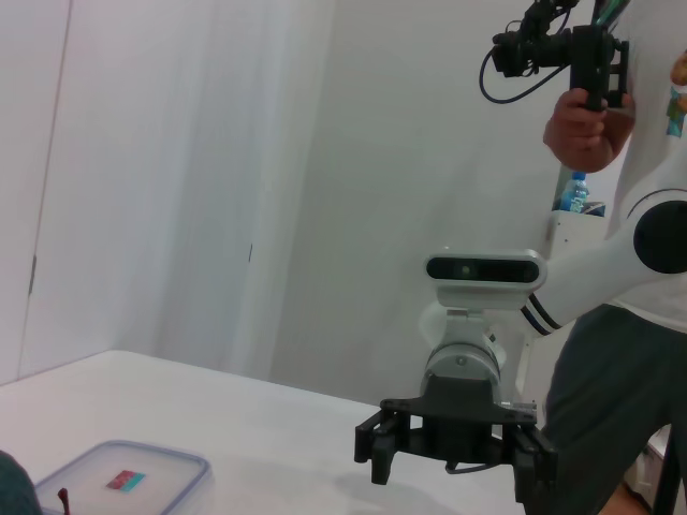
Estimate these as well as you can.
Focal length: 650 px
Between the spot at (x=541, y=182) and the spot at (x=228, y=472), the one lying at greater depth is the spot at (x=541, y=182).
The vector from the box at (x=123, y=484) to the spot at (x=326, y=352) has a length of 1.28 m.
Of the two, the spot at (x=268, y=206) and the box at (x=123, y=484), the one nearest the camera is the box at (x=123, y=484).
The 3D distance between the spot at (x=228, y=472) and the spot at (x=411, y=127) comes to 1.31 m.
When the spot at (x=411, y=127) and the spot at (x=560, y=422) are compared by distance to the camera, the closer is the spot at (x=560, y=422).
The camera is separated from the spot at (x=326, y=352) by 1.82 m.
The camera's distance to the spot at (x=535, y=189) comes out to 1.78 m.
